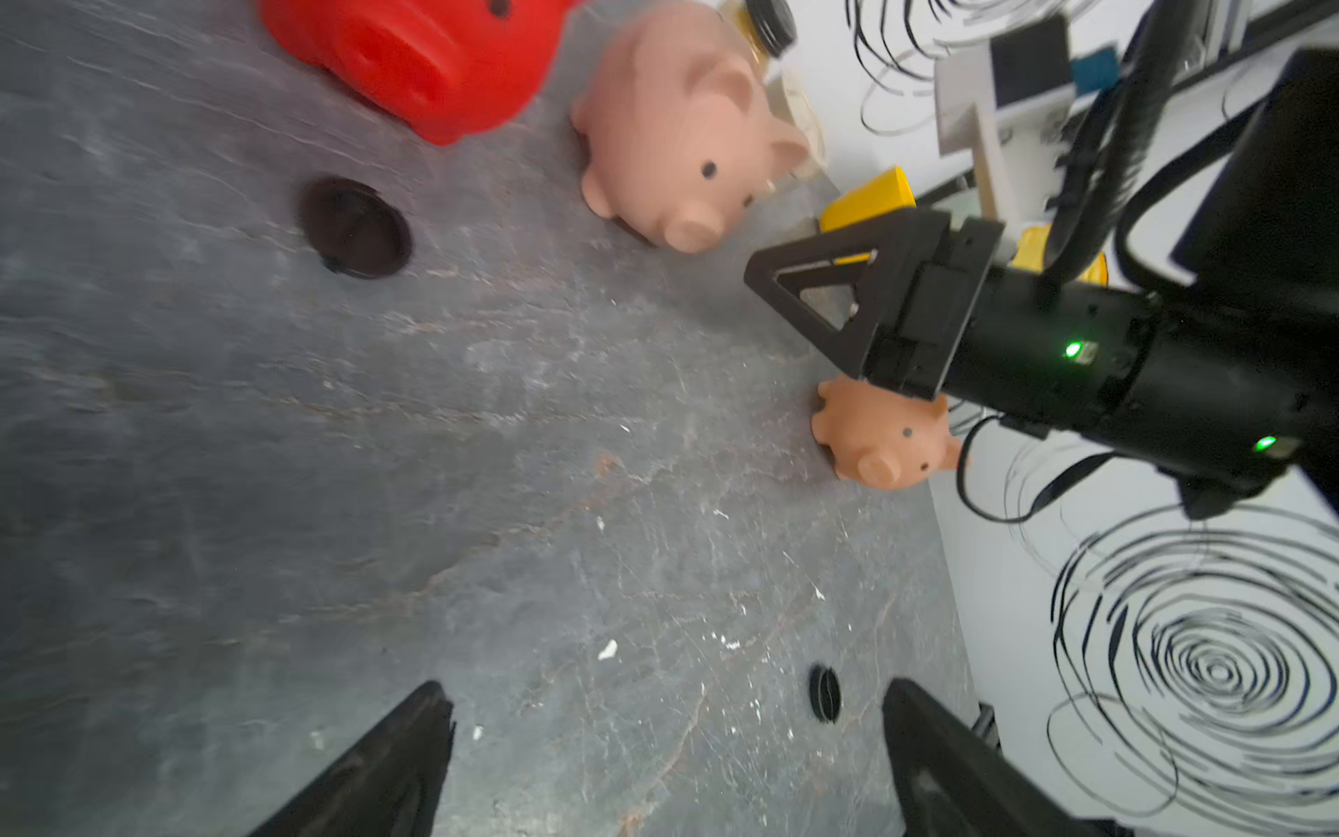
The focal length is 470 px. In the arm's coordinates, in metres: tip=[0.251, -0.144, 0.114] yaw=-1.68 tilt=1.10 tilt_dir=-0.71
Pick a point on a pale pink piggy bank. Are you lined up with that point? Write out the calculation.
Pale pink piggy bank: pixel (690, 144)
Spot straight below the gripper: (434, 655)
Gap right in the image ≈ 0.055 m
Gap up in the image ≈ 0.212 m
Image right, in the arm's axes = (cos(yaw), sin(yaw)) = (cos(-1.68), sin(-1.68)) = (-0.109, -0.994)
Image up, in the arm's axes = (-sin(yaw), cos(yaw)) = (0.994, -0.109)
Move = gap right × image right + gap up × image up = 0.055 × (-0.109, -0.994) + 0.212 × (0.994, -0.109) = (0.205, -0.078) m
Target = tip + move = (0.251, -0.144) + (0.205, -0.078) = (0.456, -0.222) m
Distance to move = √(0.205² + (-0.078)²) = 0.219 m
Lined up (within 0.02 m)? 0.219 ≥ 0.02, so no
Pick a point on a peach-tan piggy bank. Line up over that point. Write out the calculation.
Peach-tan piggy bank: pixel (890, 440)
Spot straight below the gripper: (434, 655)
Gap right in the image ≈ 0.315 m
Gap up in the image ≈ 0.135 m
Image right, in the arm's axes = (cos(yaw), sin(yaw)) = (cos(-1.68), sin(-1.68)) = (-0.109, -0.994)
Image up, in the arm's axes = (-sin(yaw), cos(yaw)) = (0.994, -0.109)
Move = gap right × image right + gap up × image up = 0.315 × (-0.109, -0.994) + 0.135 × (0.994, -0.109) = (0.100, -0.328) m
Target = tip + move = (0.251, -0.144) + (0.100, -0.328) = (0.351, -0.472) m
Distance to move = √(0.100² + (-0.328)²) = 0.343 m
Lined up before moving (within 0.02 m)? 0.343 ≥ 0.02, so no
